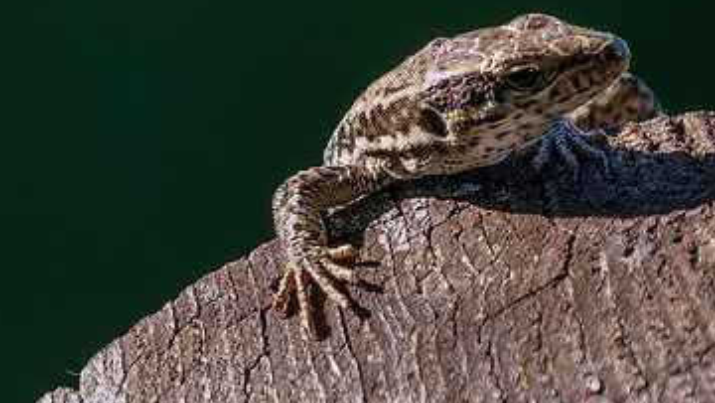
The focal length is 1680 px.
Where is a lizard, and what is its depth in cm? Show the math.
Position in the image: (455, 130)
Opposite edges: (277, 229), (622, 42)
Span in pixels = sqrt((622 - 277)**2 + (229 - 42)**2) = 392 px
True span ~ 2.9 cm
Depth = focal length * true span / span in pixels = 1680 * 2.9 / 392 = 12.4 cm
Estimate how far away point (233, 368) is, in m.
0.10
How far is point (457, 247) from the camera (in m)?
0.10
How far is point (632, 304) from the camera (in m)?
0.10
